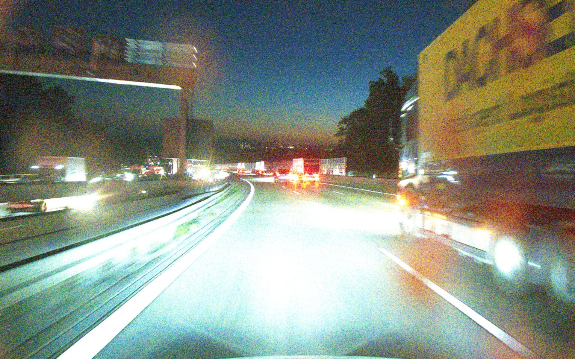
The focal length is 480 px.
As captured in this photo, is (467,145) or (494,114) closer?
(494,114)

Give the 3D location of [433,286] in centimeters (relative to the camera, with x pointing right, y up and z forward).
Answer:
(198, -148, 681)

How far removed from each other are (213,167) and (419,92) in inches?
1053

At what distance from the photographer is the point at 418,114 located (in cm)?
1070

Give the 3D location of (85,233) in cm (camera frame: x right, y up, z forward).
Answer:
(-243, -64, 570)

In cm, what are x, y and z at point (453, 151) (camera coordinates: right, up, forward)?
(275, 40, 824)

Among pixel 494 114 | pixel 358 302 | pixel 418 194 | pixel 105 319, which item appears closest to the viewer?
pixel 105 319

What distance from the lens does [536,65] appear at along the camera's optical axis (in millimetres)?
5540

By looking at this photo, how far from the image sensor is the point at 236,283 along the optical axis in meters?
7.05

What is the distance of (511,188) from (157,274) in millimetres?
5273

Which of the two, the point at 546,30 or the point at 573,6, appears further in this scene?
the point at 546,30

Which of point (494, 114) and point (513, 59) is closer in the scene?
point (513, 59)

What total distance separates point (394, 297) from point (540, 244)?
183 cm

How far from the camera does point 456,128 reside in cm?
811

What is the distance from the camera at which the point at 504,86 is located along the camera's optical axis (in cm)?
636

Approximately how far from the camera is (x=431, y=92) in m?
9.79

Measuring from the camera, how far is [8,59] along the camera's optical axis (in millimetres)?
20627

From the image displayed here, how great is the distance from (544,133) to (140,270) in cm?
619

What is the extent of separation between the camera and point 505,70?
6345mm

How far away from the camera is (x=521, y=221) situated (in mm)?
6403

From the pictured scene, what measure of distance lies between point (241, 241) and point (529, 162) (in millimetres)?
7242

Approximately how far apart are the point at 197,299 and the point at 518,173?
14.0 feet

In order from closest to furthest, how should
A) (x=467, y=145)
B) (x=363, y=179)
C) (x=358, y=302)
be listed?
(x=358, y=302)
(x=467, y=145)
(x=363, y=179)
